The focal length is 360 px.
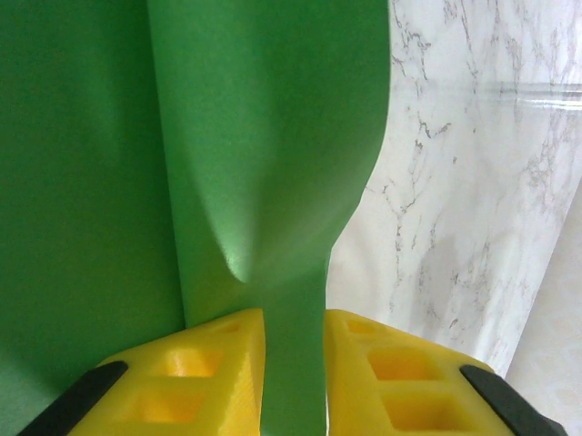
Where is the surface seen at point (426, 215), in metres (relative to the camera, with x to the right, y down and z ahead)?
(0.059, 0.000, 0.155)

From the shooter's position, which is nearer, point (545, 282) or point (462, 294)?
point (462, 294)

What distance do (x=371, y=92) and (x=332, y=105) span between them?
0.054 feet

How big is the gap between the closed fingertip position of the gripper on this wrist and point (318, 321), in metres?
0.01

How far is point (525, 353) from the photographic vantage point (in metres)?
0.56

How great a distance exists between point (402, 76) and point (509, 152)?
5.98 inches

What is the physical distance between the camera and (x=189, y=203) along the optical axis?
0.225ft

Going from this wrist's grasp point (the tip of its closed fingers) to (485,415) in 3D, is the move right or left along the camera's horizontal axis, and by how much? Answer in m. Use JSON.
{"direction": "right", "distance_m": 0.028}

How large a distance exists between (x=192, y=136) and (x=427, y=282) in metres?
0.15

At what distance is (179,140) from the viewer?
0.06 m

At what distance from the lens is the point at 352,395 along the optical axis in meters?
0.06

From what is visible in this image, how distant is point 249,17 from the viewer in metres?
0.06

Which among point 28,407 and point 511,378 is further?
point 511,378

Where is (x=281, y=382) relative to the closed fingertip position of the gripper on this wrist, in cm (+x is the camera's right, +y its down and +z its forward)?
(-0.3, 1.8, 0.6)

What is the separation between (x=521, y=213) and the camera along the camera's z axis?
29.8cm

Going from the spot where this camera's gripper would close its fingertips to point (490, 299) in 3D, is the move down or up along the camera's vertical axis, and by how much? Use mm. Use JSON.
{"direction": "down", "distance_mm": 42}

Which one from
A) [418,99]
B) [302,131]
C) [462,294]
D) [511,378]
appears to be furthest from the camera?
[511,378]

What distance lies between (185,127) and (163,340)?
4.3 cm

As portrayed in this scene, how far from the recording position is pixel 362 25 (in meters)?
0.09

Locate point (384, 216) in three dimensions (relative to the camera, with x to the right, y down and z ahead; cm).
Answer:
(3.4, 0.0, 12.8)

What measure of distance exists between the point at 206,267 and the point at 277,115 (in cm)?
3.6

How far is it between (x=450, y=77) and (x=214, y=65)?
0.11m

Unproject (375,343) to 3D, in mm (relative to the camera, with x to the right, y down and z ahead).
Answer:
(17, 26, 72)

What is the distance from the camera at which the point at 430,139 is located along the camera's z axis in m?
0.14

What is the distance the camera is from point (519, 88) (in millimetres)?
202

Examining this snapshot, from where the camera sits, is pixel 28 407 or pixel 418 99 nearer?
pixel 28 407

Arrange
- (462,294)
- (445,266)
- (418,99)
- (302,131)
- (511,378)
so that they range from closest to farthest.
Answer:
(302,131) < (418,99) < (445,266) < (462,294) < (511,378)
